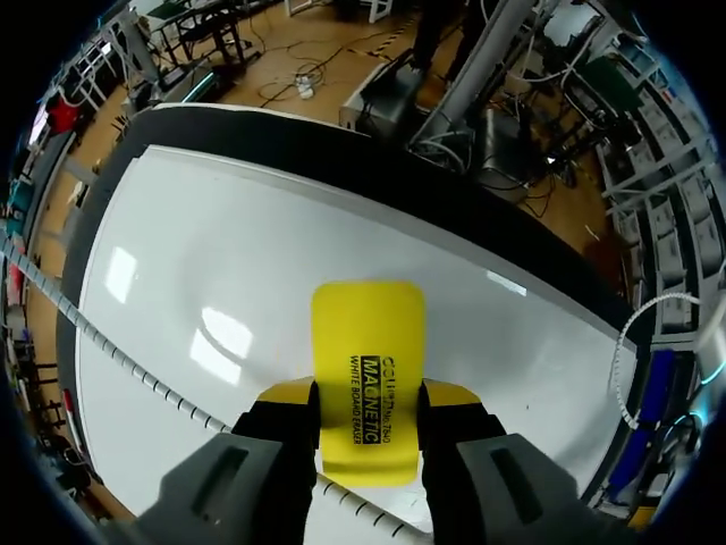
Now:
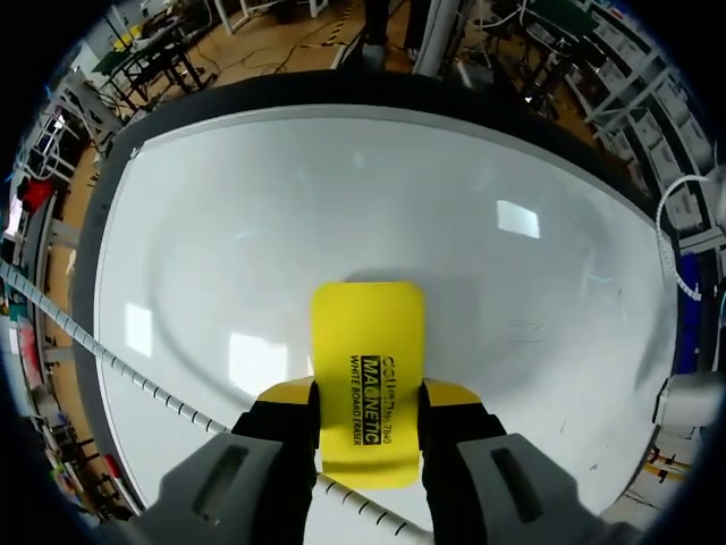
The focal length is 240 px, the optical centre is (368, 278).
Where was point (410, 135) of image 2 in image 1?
[337, 224]
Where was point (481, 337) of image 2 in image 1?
hidden
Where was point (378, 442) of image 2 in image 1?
moved
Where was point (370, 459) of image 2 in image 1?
moved
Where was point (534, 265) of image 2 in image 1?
hidden
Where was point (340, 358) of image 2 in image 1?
moved
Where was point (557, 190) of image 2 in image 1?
[482, 301]
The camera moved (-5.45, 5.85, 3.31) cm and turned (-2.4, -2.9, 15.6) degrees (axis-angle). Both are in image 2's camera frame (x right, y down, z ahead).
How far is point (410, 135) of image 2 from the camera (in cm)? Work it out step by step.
In image 1: (337, 224)
Lens distortion: too large to triangulate
Depth by eye ≈ 14.4 cm
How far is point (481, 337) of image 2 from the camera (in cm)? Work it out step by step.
In image 1: hidden, so can't triangulate
Depth by eye ≈ 12.9 cm
